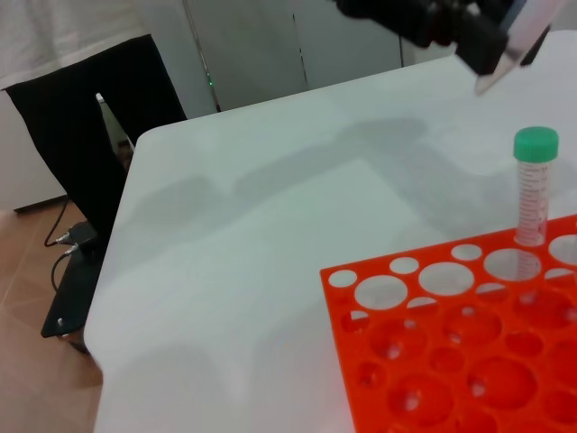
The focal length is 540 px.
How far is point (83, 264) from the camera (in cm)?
157.9
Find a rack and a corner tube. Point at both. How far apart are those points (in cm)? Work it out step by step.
Rack: pixel (451, 352), depth: about 26.3 cm
Corner tube: pixel (533, 185), depth: about 28.5 cm
Offset across the image: about 9.4 cm
Depth offset = 28.5 - 26.3 = 2.2 cm
Straight-line distance = sqrt(offset across the image^2 + depth offset^2) = sqrt(9.4^2 + 2.2^2) = 9.7 cm
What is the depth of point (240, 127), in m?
0.69
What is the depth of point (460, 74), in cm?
69.8
